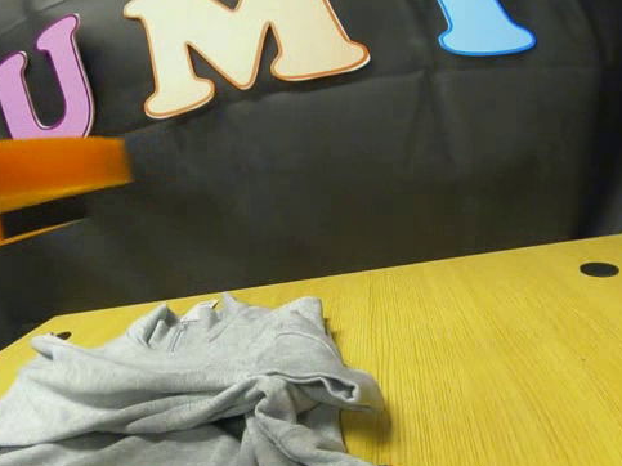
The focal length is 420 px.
A string stretched from point [112, 133] to point [320, 412] would measure 64.6 cm.
Of the two, point [70, 449] and point [251, 215], the one nearest the camera is point [70, 449].
As for point [63, 46] and point [320, 412], the farther away is point [63, 46].
